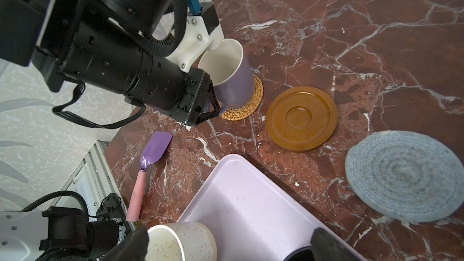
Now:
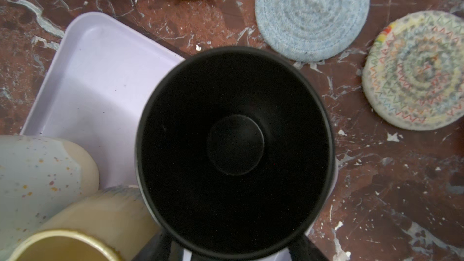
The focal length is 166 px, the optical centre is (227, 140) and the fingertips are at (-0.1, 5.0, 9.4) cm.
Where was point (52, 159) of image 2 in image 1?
[204, 245]
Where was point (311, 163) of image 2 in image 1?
out of view
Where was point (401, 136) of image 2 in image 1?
out of view
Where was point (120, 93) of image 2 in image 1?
[239, 202]
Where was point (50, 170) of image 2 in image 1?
[203, 254]
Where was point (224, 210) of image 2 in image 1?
out of view
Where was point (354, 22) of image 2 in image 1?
[450, 196]
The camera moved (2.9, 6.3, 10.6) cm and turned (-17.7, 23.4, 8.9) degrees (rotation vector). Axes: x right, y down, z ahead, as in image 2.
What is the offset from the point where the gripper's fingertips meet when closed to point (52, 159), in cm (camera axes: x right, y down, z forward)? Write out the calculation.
Same point in image 1: (204, 245)
Lens distortion: small
Without the rotation = (204, 245) rotated by (17.7, -23.4, -8.9) degrees = (149, 198)
Disparity in x = 149 - 52 = 97 px
Pixels from centre = 149 - 227 = -78 px
Depth = (focal length · move right - pixels from centre · move ahead) / disparity = (166 · 2.9 - (-78) · 10.6) / 97 = (481.4 - (-826.8)) / 97 = 1308.2 / 97 = 13.5 cm
Right of the camera = (x - centre x) · depth / focal length = (52 - 227) · 13.5 / 166 = -14.2 cm
Down from the camera = (y - centre y) · depth / focal length = (159 - 140) · 13.5 / 166 = 1.5 cm
Offset = (right, down, depth) - fingertips = (-14.2, 1.5, 13.5) - (-0.1, 5.0, 9.4) = (-14.1, -3.5, 4.1) cm
If I closed now, would that point be between the fingertips? no
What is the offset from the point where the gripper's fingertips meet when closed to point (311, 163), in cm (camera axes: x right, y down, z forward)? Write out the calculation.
Same point in image 1: out of view, so can't triangulate
Depth by eye ≈ 8.3 cm
Right of the camera = (x - centre x) · depth / focal length = (311 - 227) · 8.3 / 166 = 4.2 cm
Down from the camera = (y - centre y) · depth / focal length = (163 - 140) · 8.3 / 166 = 1.2 cm
Offset = (right, down, depth) - fingertips = (4.2, 1.2, 8.3) - (-0.1, 5.0, 9.4) = (4.3, -3.8, -1.1) cm
If I closed now, would that point be between the fingertips? no
